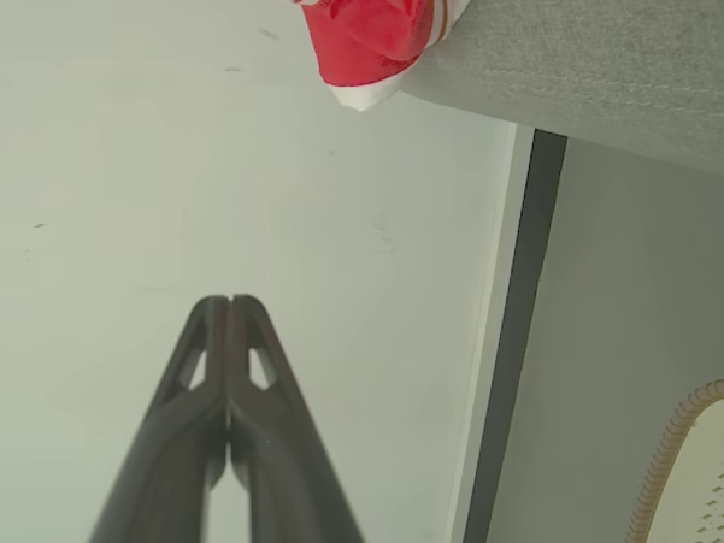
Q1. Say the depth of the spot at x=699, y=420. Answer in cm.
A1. 40.9

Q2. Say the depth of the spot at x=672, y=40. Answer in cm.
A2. 17.8

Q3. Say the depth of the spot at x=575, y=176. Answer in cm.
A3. 70.9

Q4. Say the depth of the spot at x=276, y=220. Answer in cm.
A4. 64.8

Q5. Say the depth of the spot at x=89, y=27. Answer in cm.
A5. 52.3

